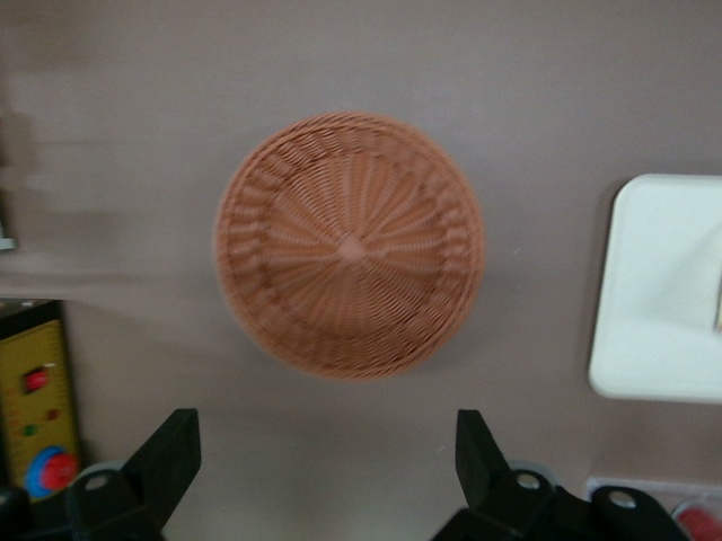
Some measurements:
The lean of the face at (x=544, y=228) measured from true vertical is 90 degrees.
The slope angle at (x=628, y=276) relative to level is 1 degree.
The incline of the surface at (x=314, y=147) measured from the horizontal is 56 degrees.
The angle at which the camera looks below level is 79 degrees.
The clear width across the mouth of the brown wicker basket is 27.5 centimetres.
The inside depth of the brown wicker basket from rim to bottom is 4.8 centimetres.
